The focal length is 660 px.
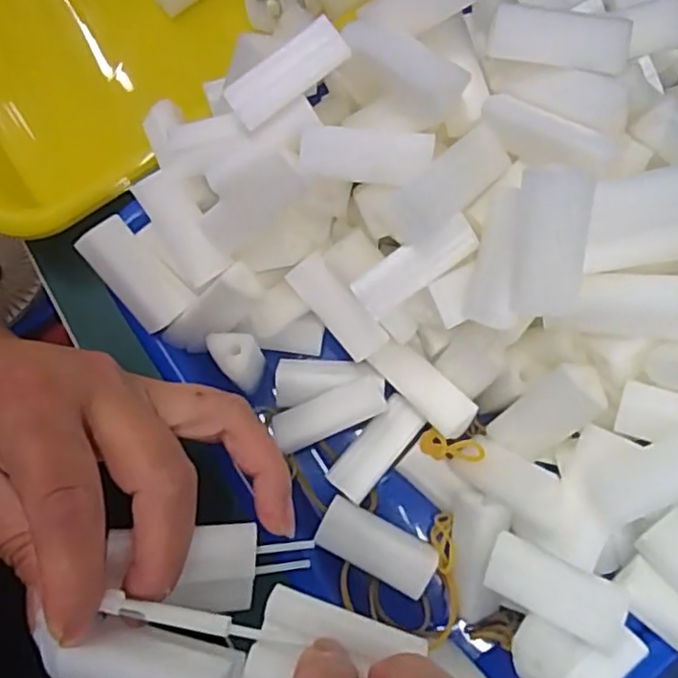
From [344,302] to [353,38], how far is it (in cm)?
9.7

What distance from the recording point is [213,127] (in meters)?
0.245

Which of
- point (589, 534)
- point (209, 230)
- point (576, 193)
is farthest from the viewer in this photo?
point (209, 230)

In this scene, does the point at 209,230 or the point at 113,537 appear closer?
the point at 113,537

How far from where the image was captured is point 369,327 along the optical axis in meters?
0.258

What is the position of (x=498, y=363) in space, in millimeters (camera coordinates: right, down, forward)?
(59, 9, 243)

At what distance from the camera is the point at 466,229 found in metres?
0.219

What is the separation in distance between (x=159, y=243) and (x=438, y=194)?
11.6 centimetres

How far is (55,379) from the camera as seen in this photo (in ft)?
0.635

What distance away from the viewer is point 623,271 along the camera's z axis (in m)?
0.222

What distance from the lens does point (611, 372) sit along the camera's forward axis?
227 mm

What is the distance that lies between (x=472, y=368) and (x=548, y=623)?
0.090 meters

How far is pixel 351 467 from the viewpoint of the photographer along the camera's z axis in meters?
0.270

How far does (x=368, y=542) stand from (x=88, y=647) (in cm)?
10.8

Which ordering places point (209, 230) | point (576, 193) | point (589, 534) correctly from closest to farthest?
point (576, 193) < point (589, 534) < point (209, 230)

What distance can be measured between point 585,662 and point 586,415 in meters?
0.080

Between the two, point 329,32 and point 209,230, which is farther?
point 209,230

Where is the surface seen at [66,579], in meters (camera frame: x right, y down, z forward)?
(-0.070, 0.061, 0.172)

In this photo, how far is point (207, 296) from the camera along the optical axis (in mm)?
247

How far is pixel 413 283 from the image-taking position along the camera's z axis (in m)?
0.226

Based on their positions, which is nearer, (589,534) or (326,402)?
(589,534)

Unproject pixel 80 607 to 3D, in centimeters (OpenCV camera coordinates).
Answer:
(-6.8, 7.0, 17.6)

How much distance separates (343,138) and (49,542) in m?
0.151
